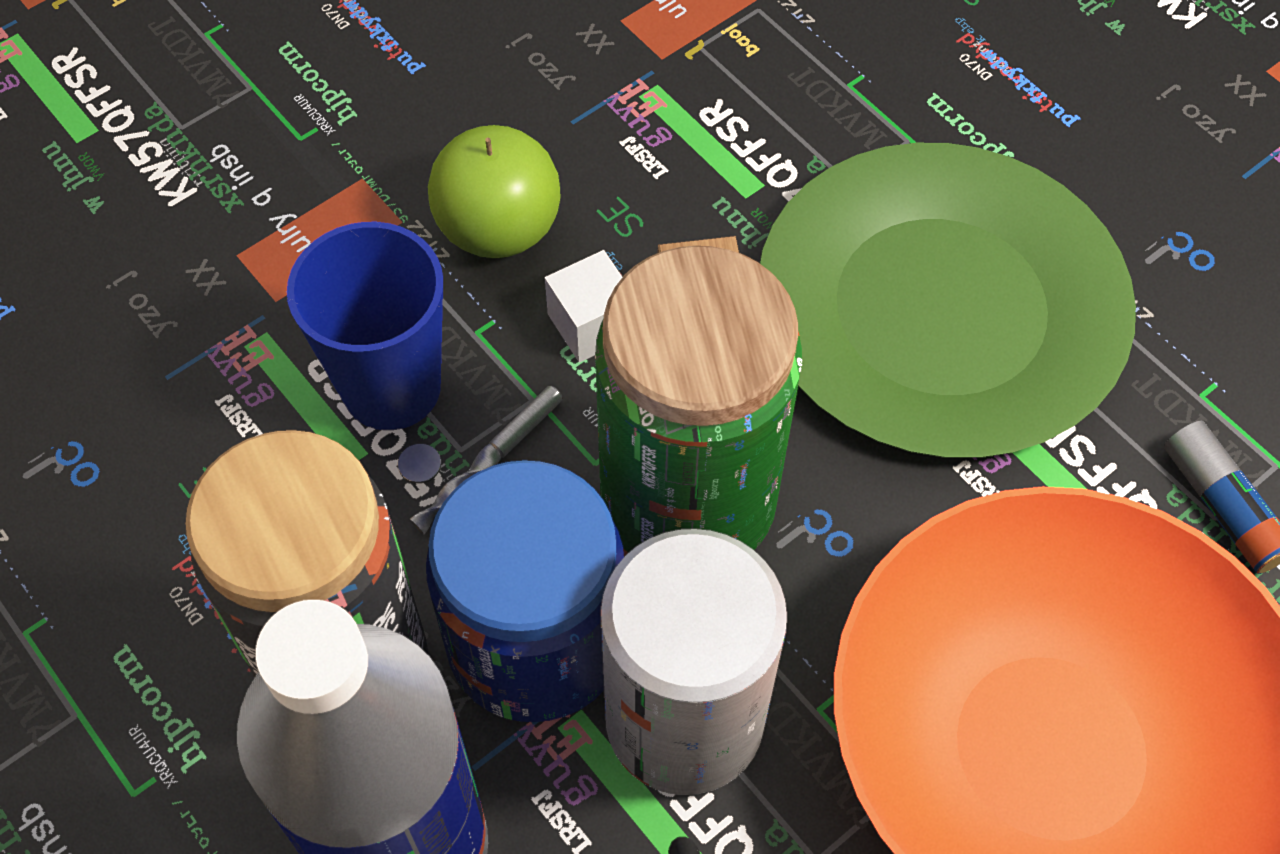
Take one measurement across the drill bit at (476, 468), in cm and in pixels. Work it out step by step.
True span ~ 9.1 cm
Endpoints: (416, 527), (557, 390)
Span in pixels = sqrt((557 - 416)**2 + (527 - 390)**2) = 197 px
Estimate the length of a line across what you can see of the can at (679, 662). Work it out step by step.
True span ~ 6.2 cm
Endpoints: (603, 662), (778, 662)
Span in pixels = 778 - 603 = 175 px
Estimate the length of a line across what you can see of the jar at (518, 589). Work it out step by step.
True span ~ 7.0 cm
Endpoints: (426, 575), (601, 602)
Span in pixels = sqrt((601 - 426)**2 + (602 - 575)**2) = 177 px
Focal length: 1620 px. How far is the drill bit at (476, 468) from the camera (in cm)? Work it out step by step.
Depth = focal length * true span / span in pixels = 1620 * 9.1 / 197 = 74.8 cm
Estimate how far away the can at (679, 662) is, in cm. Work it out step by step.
Depth = focal length * true span / span in pixels = 1620 * 6.2 / 175 = 57.4 cm
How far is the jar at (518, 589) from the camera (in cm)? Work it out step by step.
Depth = focal length * true span / span in pixels = 1620 * 7.0 / 177 = 64.1 cm
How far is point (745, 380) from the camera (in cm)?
58.8
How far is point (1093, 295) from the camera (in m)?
0.770
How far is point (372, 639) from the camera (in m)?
0.507
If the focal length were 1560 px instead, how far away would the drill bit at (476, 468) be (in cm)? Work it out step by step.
Depth = focal length * true span / span in pixels = 1560 * 9.1 / 197 = 72.1 cm
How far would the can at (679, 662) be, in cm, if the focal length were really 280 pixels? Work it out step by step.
Depth = focal length * true span / span in pixels = 280 * 6.2 / 175 = 9.9 cm
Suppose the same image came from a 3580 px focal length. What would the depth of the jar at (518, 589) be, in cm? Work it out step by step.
Depth = focal length * true span / span in pixels = 3580 * 7.0 / 177 = 141.6 cm
